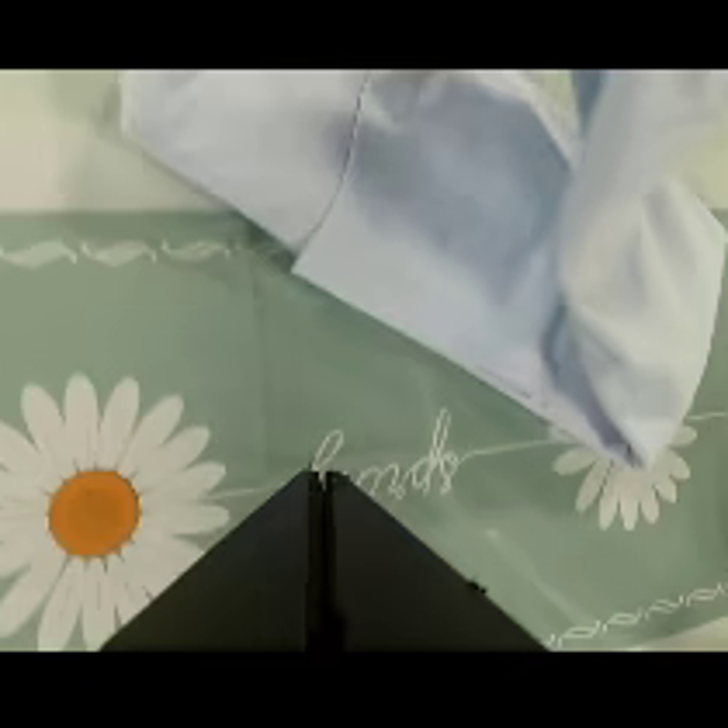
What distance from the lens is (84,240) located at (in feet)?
1.163

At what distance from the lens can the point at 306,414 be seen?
1.313ft

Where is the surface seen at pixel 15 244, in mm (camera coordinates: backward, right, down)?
(-340, -144, -50)

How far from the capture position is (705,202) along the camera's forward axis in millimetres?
550

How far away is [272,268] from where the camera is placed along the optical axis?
0.397 m

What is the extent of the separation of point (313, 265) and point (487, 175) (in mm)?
115

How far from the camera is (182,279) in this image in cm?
37.4

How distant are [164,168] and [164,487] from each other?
14.3cm

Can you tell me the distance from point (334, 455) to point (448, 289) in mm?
111

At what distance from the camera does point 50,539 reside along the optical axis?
338 millimetres

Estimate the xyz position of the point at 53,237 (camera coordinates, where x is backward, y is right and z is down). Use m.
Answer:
(-0.348, -0.131, -0.054)

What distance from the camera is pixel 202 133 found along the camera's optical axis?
38.4 centimetres

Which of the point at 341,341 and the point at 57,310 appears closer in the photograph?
the point at 57,310

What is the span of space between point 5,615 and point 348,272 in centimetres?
21.9

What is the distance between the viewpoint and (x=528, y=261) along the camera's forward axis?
46.6cm

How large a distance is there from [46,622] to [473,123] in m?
0.321

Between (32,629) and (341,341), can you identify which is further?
(341,341)

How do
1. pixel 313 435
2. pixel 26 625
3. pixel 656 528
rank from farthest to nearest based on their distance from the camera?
pixel 656 528 > pixel 313 435 > pixel 26 625

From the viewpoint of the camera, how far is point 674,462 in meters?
0.526

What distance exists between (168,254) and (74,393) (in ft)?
0.245

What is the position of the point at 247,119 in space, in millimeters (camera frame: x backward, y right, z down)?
(-396, -55, -116)

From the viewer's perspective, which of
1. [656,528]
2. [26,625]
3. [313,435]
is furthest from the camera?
[656,528]
